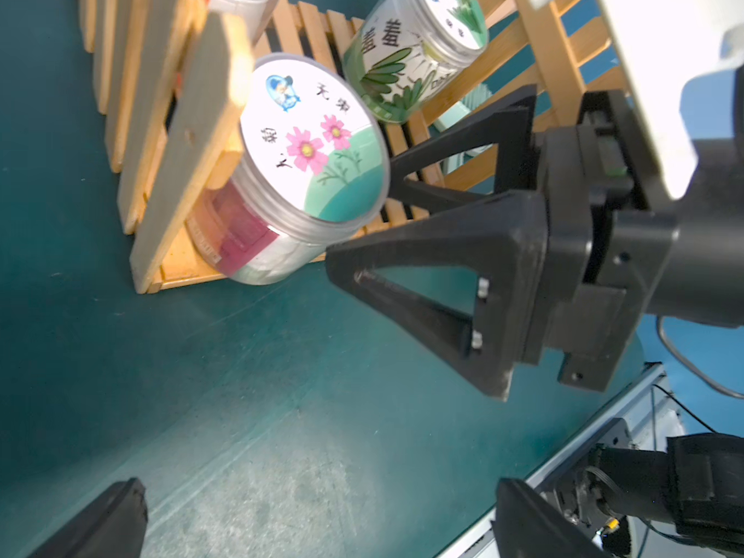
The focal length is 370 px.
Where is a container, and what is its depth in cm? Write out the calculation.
Position in the image: (419, 39)
Edges: (377, 3), (451, 78)
Size in the image = √((451 − 377)² + (78 − 3)²) = 105 px
Physical size ≈ 7.6 cm
Distance = focal length × physical size ÷ size in the image = 370 × 7.6 ÷ 105 = 26.8 cm
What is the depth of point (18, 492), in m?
0.165
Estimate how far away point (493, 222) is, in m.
0.116
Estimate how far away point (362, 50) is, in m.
0.292
